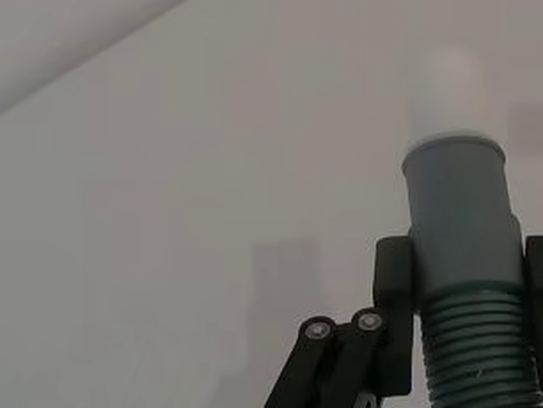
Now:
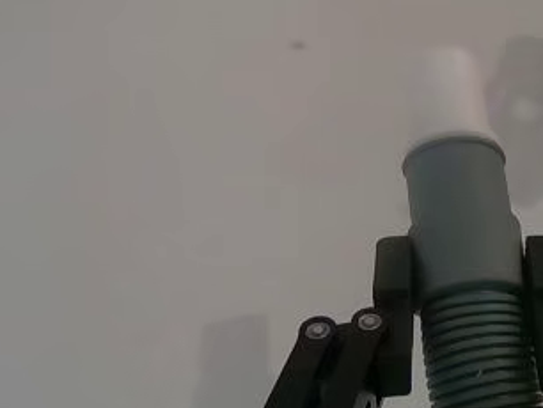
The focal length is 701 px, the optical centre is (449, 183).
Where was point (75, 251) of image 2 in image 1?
[290, 215]
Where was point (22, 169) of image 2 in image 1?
[262, 120]
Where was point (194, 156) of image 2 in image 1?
hidden
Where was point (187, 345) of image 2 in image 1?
hidden
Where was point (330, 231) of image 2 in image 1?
out of view
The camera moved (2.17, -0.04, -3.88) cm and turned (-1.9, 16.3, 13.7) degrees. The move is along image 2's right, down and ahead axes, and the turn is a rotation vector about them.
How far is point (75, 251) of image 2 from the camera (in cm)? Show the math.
Same point in image 1: (290, 215)
Lens distortion: small
Corrected for the turn = (290, 215) rotated by (1.9, -16.3, -13.7) degrees = (73, 261)
Disparity in y = 261 - 251 = 10 px
Pixels from centre = 261 - 183 = 78 px
Depth = (focal length * move down - pixels from centre * move ahead) / disparity = (701 * (-0.04) - 78 * (-3.88)) / 10 = (-28.04 - (-302.64)) / 10 = 274.6 / 10 = 27.5 cm
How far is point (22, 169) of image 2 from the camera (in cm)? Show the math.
Same point in image 1: (262, 120)
Lens distortion: too large to triangulate
Depth by eye: about 29.2 cm
